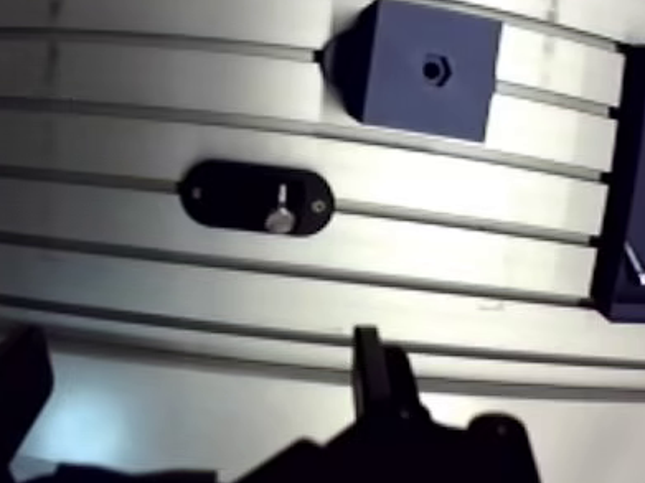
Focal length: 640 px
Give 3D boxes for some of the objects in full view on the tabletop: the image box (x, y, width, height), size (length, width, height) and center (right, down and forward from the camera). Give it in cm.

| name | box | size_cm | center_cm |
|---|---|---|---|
| black oval plate | [178, 160, 157, 76] | [10.2, 4.3, 1.9] | [-4.4, -3.0, 42.4] |

